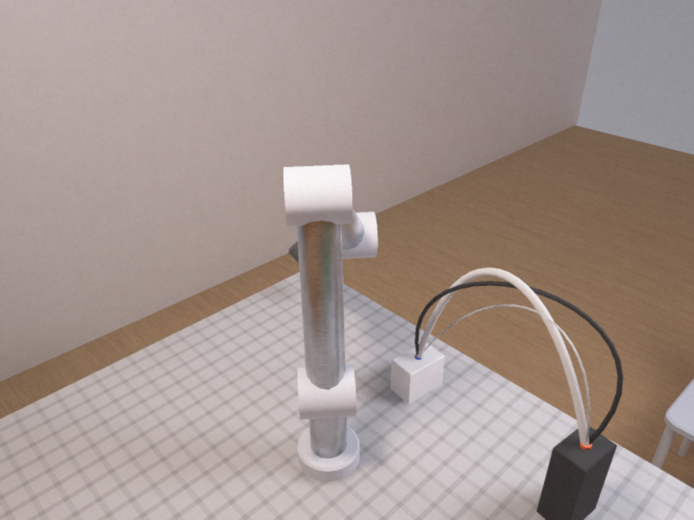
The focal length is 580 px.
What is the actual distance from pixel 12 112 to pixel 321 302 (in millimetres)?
1793

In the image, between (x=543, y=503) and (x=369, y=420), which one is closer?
(x=543, y=503)

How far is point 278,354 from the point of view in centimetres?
128.7

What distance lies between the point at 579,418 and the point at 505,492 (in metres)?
0.217

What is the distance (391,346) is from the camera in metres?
1.308

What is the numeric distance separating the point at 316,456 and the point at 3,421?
0.629m

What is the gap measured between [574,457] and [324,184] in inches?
21.26

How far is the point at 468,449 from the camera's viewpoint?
1.060 m

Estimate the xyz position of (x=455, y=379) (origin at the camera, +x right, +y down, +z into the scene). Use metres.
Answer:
(0.227, 0.251, 1.216)

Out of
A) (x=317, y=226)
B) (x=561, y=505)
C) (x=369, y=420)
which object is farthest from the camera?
(x=369, y=420)

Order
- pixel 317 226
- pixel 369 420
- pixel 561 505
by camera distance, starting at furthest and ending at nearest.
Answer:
pixel 369 420 → pixel 561 505 → pixel 317 226

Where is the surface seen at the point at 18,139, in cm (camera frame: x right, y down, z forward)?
(-121.0, -44.6, 213.3)

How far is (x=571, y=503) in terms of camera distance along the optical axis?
0.875 metres

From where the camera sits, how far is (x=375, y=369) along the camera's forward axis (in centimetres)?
124.3

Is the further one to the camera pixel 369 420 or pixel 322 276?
pixel 369 420

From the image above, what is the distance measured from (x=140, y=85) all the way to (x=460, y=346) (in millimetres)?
1763

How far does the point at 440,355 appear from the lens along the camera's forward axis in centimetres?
115.8

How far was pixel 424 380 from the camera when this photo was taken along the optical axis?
1.151 m

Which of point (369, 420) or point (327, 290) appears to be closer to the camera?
point (327, 290)

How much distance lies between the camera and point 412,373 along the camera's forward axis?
1.116 m

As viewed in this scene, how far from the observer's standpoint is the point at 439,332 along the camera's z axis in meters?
2.691

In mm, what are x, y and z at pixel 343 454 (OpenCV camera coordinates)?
(-7, 340, 1010)

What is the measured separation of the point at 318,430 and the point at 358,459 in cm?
11.4
